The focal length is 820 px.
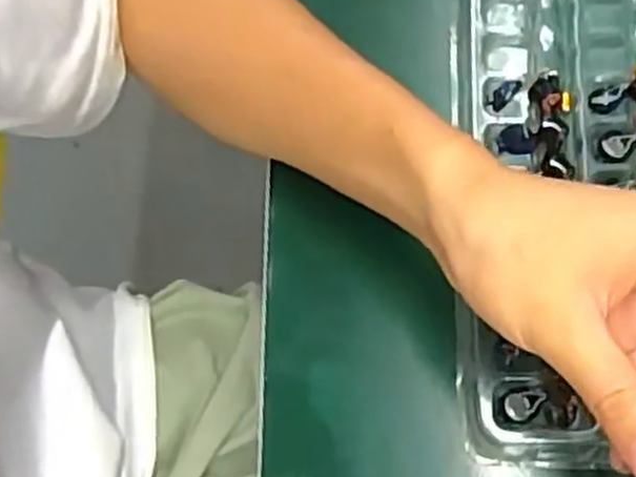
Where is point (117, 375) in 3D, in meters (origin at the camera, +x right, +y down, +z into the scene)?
(-0.126, 0.088, 0.541)

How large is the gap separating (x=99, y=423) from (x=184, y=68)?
22.5cm

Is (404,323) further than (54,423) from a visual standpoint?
No

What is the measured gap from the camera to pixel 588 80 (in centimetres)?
37.7

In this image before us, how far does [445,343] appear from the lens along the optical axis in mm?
396

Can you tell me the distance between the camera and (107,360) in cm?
54.4

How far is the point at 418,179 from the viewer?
30.0cm

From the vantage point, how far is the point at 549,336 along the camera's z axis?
25.7 centimetres

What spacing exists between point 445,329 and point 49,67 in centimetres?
20.9

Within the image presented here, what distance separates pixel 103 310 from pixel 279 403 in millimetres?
244

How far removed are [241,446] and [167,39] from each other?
261 mm

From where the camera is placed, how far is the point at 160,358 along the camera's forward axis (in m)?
0.567

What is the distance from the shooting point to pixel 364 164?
0.323 metres

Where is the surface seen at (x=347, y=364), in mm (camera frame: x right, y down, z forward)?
(14, 59, 381)

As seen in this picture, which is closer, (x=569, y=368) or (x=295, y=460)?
(x=569, y=368)

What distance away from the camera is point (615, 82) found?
0.376 meters

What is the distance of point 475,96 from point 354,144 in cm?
8.7

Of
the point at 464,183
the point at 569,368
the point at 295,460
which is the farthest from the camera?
the point at 295,460

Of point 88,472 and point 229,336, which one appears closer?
point 88,472

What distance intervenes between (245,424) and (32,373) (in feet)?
0.418

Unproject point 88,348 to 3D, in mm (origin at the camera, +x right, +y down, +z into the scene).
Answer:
(-144, 71, 549)

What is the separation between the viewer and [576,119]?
375 millimetres

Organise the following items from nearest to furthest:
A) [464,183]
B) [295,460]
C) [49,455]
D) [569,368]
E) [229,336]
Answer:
[569,368] < [464,183] < [295,460] < [49,455] < [229,336]
